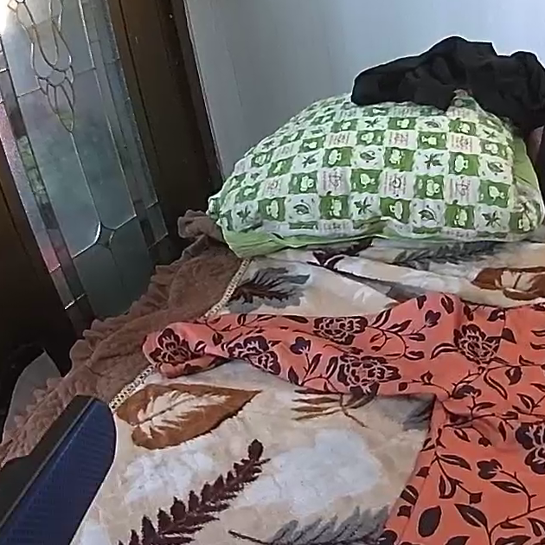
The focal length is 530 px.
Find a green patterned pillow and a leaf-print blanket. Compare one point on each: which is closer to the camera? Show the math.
Green patterned pillow: at (340, 173), depth ~ 79.8 cm
Leaf-print blanket: at (234, 521), depth ~ 44.7 cm
Comparison: 44.7 < 79.8
Closer: leaf-print blanket
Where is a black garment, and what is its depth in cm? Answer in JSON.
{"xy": [513, 87], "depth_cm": 83.8}
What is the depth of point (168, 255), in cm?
134.5
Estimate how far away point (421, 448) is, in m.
0.496
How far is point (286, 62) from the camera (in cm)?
128.8
